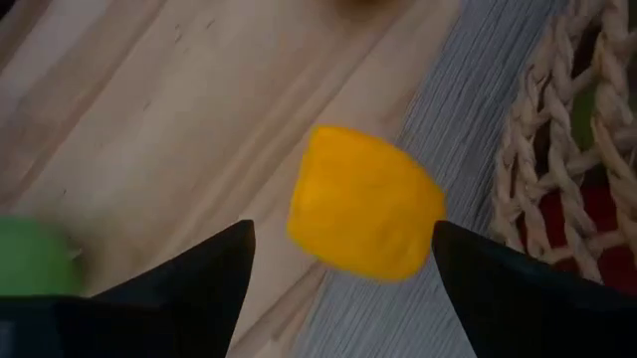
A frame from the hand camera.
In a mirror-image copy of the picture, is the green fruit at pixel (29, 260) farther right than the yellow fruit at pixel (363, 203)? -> yes
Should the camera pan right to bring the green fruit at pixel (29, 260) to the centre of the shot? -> no
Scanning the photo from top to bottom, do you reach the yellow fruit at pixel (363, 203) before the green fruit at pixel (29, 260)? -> yes
